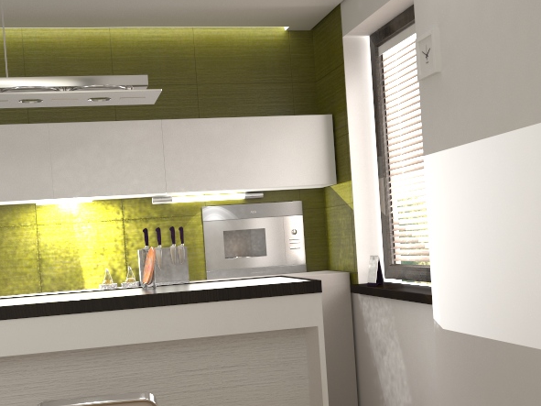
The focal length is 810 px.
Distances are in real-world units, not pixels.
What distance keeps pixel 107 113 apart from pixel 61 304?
212 cm

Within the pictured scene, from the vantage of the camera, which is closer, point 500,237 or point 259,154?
point 500,237

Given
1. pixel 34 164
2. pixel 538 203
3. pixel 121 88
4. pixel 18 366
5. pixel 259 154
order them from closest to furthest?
pixel 538 203
pixel 18 366
pixel 121 88
pixel 34 164
pixel 259 154

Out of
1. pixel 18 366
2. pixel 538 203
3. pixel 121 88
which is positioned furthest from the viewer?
pixel 121 88

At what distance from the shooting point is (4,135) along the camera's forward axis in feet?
15.1

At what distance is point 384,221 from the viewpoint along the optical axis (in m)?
4.78

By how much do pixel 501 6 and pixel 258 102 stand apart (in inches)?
100

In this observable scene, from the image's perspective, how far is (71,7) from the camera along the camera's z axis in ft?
15.0

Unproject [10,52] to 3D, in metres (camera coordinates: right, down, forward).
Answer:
(-1.56, -0.90, 4.96)

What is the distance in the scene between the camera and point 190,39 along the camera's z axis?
5228 mm

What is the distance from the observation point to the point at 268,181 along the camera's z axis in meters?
4.96

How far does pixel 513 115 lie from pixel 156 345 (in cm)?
174

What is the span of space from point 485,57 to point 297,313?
4.17 feet

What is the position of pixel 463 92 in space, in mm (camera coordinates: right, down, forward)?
(759, -433, 3226)

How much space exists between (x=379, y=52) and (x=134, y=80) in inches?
68.9

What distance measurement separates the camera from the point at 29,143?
4632 mm

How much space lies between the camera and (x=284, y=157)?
4.99 metres

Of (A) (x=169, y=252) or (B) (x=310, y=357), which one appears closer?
(B) (x=310, y=357)

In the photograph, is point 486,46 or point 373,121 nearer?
point 486,46

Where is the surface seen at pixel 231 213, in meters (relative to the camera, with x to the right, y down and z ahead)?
(-0.25, 0.07, 5.21)

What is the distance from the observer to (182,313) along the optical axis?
3304mm

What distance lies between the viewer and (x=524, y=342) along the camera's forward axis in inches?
113

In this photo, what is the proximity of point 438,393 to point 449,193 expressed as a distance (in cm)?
105
